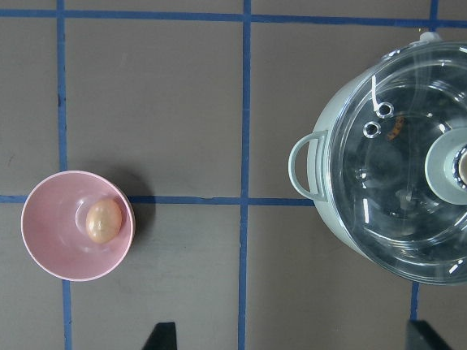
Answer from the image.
Input: What planar nudge makes the fingers point straight at the lid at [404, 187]? Answer in a sentence.
Output: Shift it 16.4 cm to the right and 3.7 cm up.
Input: What lateral offset do the fingertips have to make up to be aligned with the egg? Answer in a sentence.
Output: It comes to 20.7 cm to the left.
Input: Before grasping the bowl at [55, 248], should you move the gripper right? Write 1 for yes and 0 for no.
Output: 0
